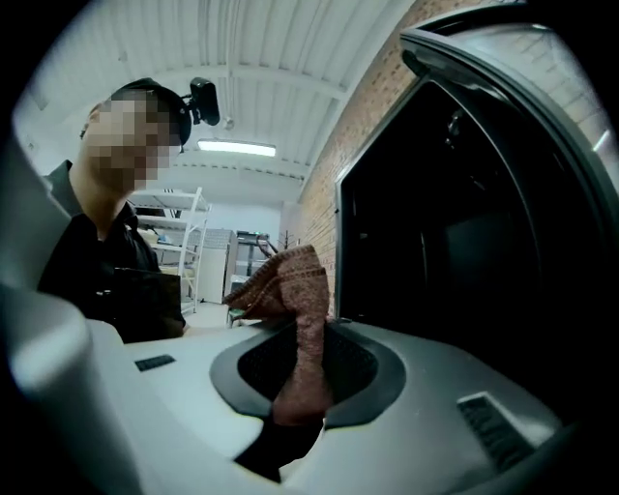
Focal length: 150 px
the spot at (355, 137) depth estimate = 0.96 m.
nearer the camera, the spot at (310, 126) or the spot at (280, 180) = The spot at (310, 126).
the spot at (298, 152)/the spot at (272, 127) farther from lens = The spot at (298, 152).
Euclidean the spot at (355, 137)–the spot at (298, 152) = 1.59 m.
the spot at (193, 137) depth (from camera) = 1.70 m.
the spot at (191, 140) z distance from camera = 1.75 m.
